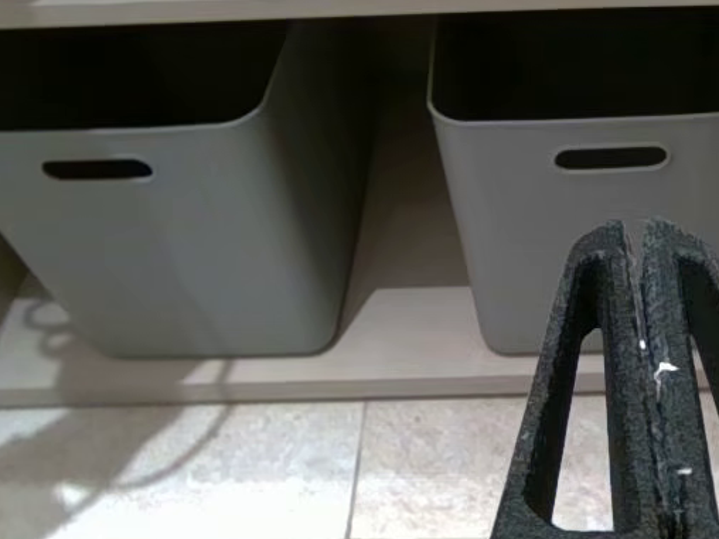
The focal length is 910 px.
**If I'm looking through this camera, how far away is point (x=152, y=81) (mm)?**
Approximately 953 mm.

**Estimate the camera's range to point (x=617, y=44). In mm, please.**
Point (x=617, y=44) sits about 805 mm away.

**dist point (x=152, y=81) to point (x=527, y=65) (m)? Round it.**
Just about 0.36 m.

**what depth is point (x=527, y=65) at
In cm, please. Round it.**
84 cm or so.

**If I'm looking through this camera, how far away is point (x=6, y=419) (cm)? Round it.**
Approximately 98 cm.

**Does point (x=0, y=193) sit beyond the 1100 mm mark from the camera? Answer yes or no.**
No

